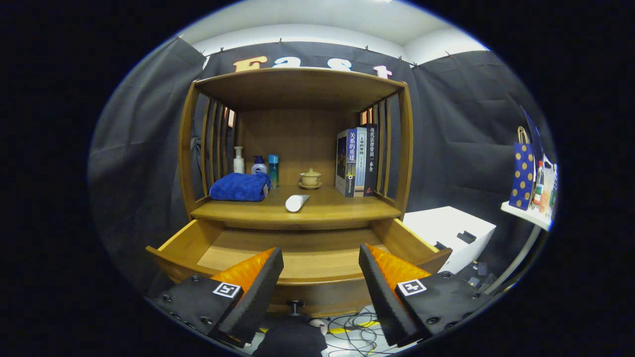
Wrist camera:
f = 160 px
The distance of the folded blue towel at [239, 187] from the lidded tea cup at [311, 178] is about 0.274 metres.
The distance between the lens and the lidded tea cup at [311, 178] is 0.625 metres.
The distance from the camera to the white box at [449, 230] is 0.522 metres.
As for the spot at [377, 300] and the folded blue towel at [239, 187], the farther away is the folded blue towel at [239, 187].
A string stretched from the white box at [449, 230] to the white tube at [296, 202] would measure 0.660 metres.
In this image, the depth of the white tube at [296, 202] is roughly 0.401 metres.
